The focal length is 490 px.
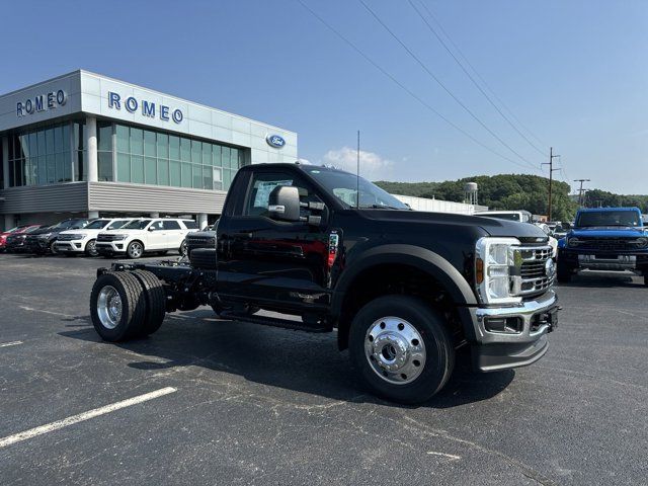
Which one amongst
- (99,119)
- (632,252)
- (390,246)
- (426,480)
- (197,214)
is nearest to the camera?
(426,480)

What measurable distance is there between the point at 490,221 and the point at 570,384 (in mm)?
1782

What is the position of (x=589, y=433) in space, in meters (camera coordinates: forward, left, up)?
(3.39, -1.85, -1.33)

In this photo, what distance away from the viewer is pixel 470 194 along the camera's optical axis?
67625 mm

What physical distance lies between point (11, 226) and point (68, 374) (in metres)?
36.7

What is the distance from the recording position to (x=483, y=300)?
371cm

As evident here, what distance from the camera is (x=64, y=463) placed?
299 centimetres

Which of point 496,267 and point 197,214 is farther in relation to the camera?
point 197,214

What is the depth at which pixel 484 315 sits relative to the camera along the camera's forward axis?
3.67m

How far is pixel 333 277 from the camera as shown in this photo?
432cm

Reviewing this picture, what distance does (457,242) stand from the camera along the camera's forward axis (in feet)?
12.5

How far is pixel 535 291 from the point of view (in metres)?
4.08

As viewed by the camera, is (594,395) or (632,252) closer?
(594,395)

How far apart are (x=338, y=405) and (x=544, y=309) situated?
6.13 ft

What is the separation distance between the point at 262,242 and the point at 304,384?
56.0 inches

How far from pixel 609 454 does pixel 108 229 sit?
22237mm

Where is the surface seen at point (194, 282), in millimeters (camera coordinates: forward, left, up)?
(6098, 1616, -501)

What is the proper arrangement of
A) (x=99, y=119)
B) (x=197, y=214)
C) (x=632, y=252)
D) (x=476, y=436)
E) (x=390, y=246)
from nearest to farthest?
(x=476, y=436) < (x=390, y=246) < (x=632, y=252) < (x=99, y=119) < (x=197, y=214)

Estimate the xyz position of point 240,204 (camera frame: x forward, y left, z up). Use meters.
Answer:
(5.18, 0.89, 0.41)

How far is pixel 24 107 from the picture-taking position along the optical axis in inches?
1216

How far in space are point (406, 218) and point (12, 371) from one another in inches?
163

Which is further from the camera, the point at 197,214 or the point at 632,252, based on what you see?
the point at 197,214

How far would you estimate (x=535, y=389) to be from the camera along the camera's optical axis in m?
4.31
